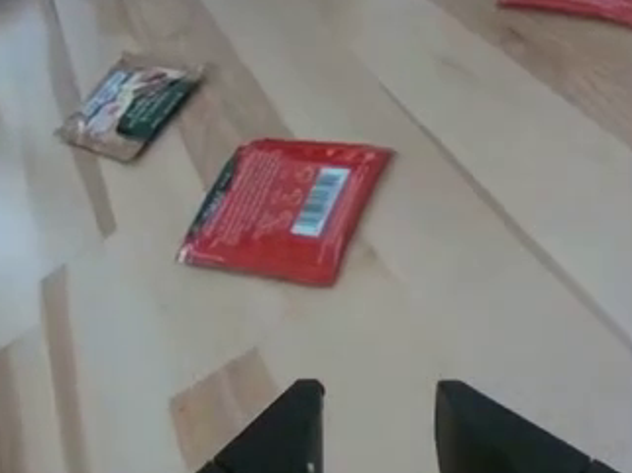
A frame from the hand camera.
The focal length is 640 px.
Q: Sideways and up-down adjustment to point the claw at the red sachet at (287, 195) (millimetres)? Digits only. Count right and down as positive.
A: (-23, -5)
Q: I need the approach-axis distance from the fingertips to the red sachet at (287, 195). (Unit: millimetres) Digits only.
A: 150
